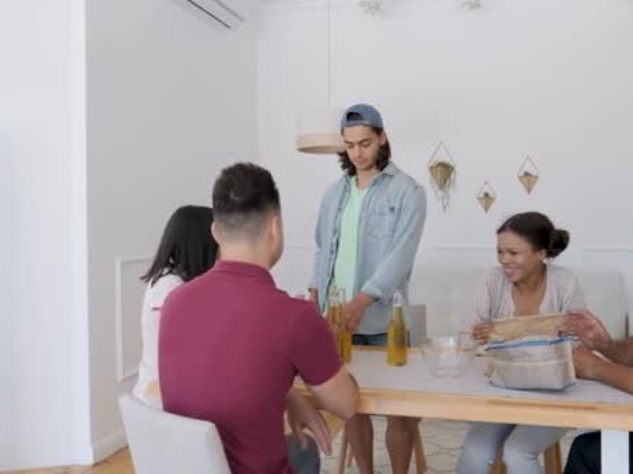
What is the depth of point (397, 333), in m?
1.670
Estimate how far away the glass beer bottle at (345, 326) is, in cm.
169.5
